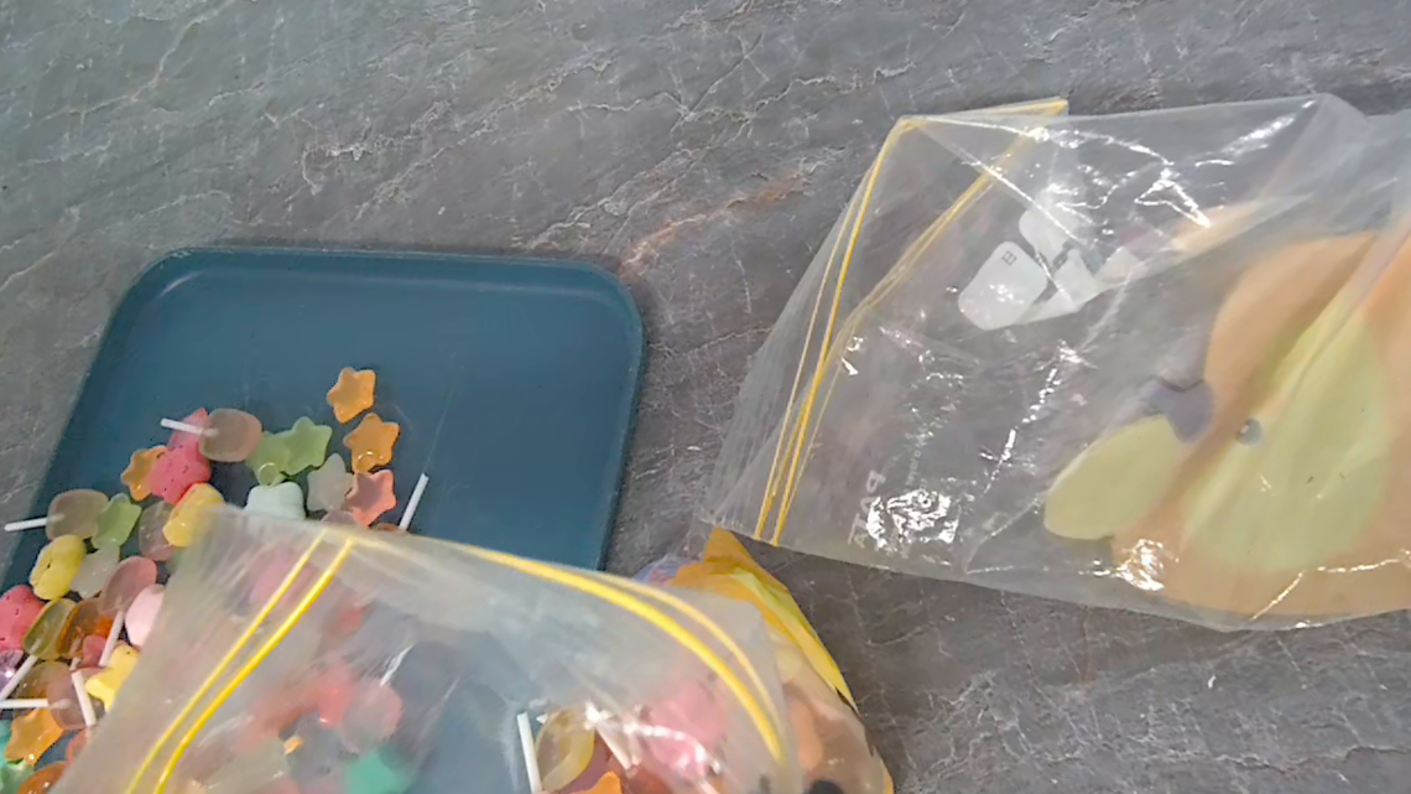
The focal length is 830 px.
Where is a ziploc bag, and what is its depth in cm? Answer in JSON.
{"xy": [1120, 373], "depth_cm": 27.3}
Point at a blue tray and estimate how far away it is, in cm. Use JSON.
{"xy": [501, 347], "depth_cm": 33.5}
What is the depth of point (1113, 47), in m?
0.314
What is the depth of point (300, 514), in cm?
32.2
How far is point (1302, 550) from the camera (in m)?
0.234
